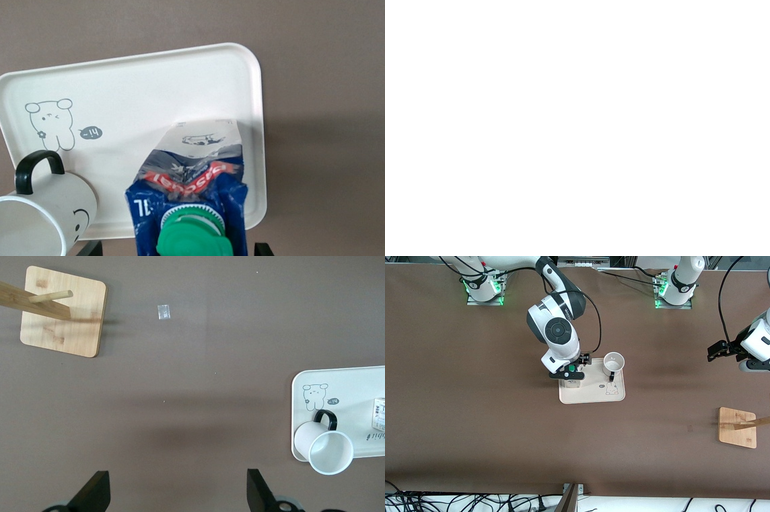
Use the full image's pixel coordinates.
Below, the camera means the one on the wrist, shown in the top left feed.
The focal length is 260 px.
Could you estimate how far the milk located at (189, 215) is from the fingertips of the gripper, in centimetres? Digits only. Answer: 5.7
